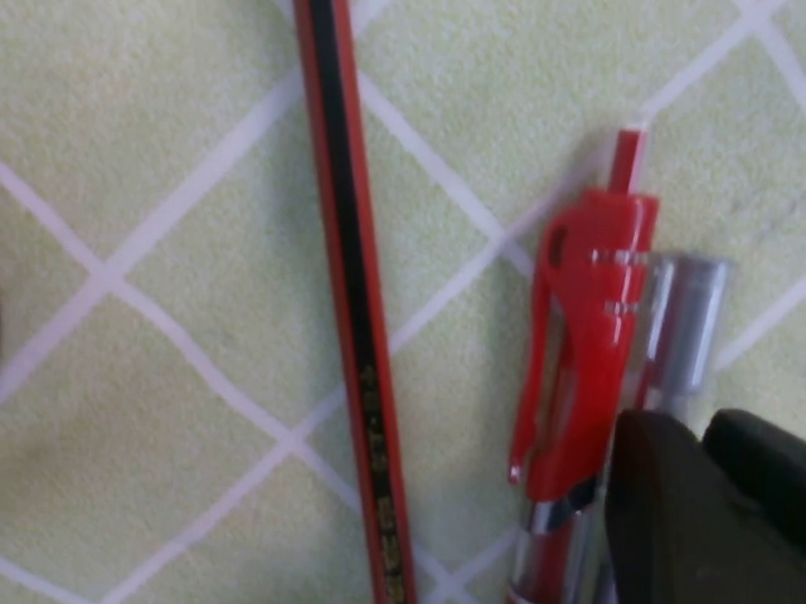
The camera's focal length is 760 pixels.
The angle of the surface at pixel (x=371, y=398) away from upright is 88°.
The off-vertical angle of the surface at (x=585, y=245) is 61°.
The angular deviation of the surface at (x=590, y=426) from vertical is 83°.
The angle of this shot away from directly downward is 15°.
